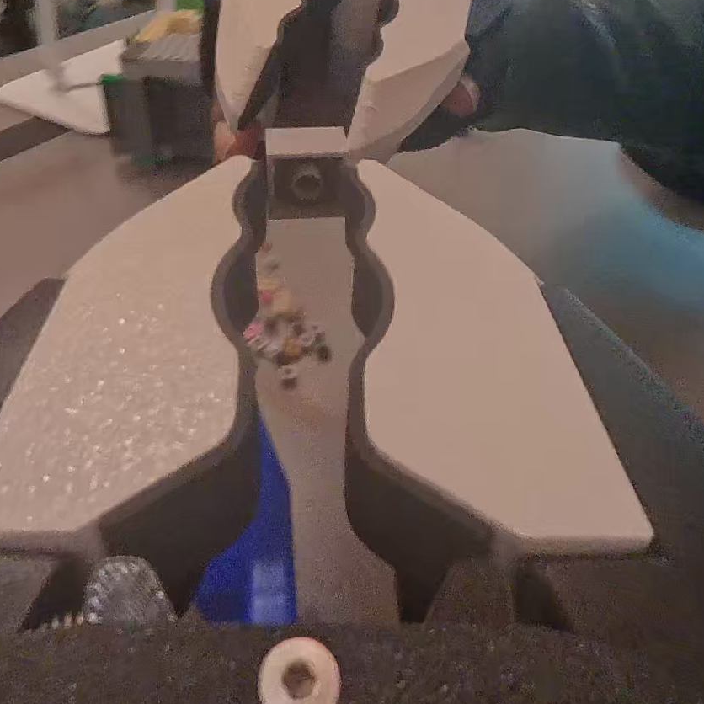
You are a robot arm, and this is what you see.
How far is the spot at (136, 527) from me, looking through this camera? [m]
0.068m
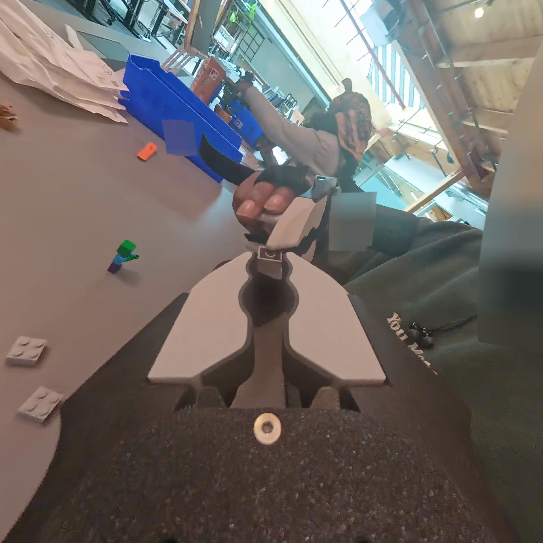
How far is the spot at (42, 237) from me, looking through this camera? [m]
0.228m
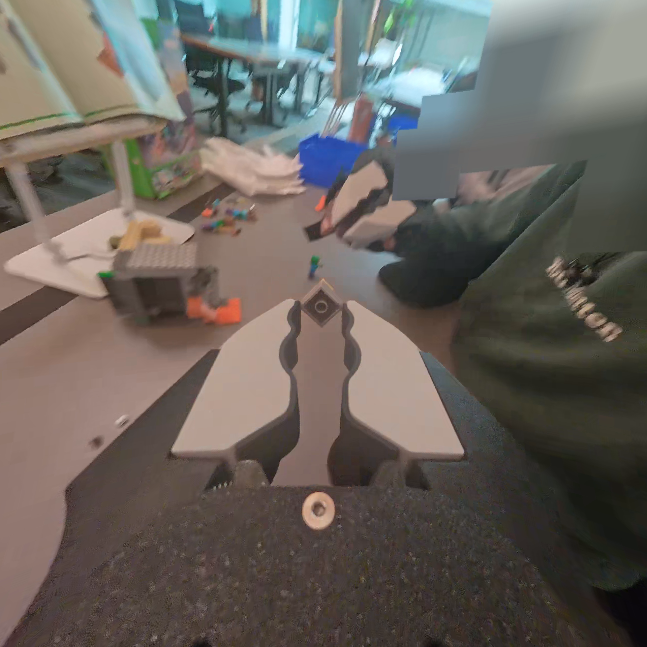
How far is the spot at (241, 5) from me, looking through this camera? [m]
4.373m
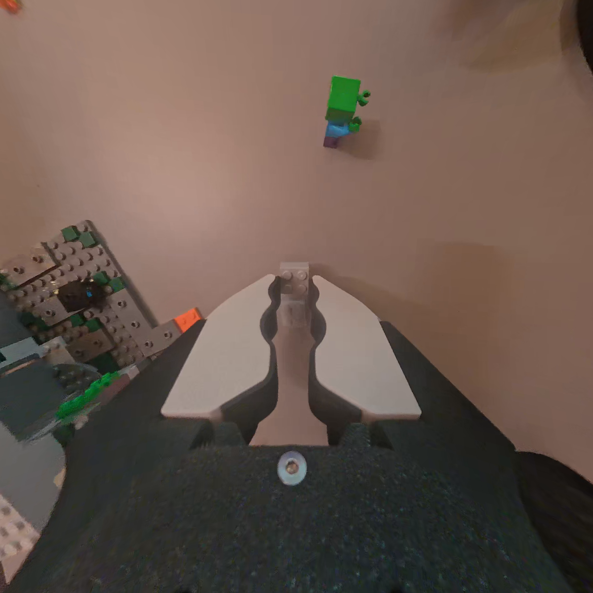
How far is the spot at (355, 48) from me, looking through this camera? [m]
0.134m
